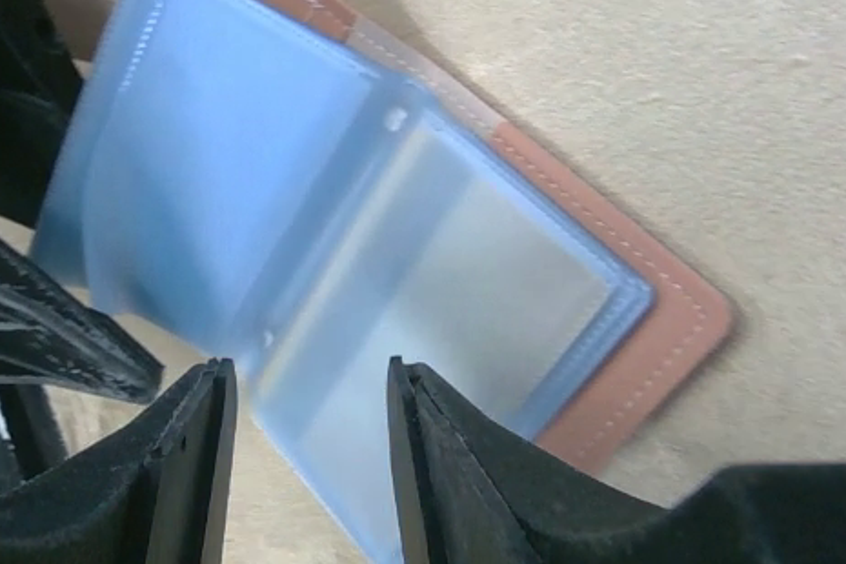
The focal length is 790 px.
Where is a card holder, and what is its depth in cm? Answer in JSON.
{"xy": [282, 210], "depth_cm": 18.8}
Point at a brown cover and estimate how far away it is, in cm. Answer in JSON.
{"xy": [684, 324], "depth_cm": 14.8}
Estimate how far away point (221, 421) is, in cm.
14.2
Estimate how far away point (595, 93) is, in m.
0.155
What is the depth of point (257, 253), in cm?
19.5
